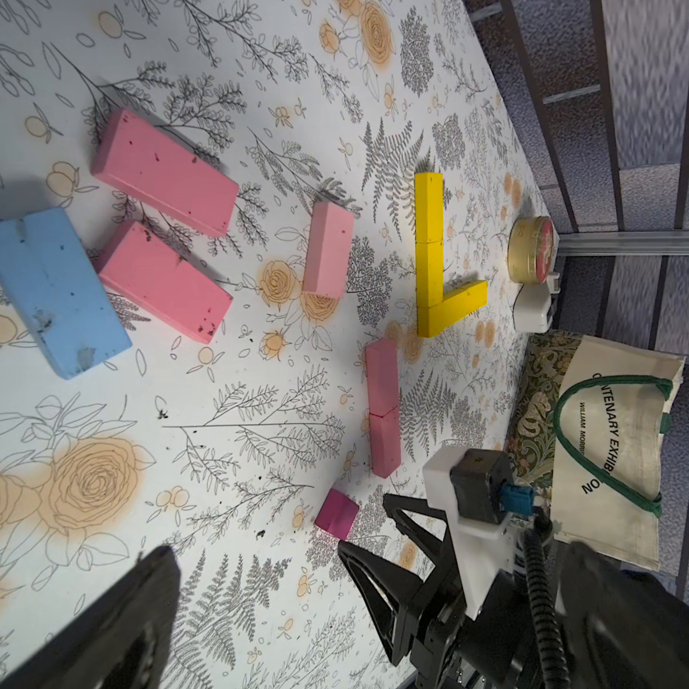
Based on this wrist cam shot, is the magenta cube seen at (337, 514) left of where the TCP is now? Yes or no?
yes
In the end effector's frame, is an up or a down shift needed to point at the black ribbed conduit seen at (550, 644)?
down
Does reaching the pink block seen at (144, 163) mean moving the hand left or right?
left
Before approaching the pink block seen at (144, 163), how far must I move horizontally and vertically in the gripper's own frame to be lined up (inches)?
left by 3.8, then up by 2.9
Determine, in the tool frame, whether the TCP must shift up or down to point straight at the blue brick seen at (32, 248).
up
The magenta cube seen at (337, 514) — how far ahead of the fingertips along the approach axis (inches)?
6.4
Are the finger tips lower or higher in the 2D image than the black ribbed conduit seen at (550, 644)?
higher
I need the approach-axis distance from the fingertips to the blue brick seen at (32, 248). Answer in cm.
8.4
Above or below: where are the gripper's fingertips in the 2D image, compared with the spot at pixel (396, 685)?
above
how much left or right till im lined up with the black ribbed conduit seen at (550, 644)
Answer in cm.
right by 6.1
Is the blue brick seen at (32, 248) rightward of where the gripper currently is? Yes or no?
no
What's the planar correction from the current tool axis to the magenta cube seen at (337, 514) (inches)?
left by 0.8, then down by 6.9
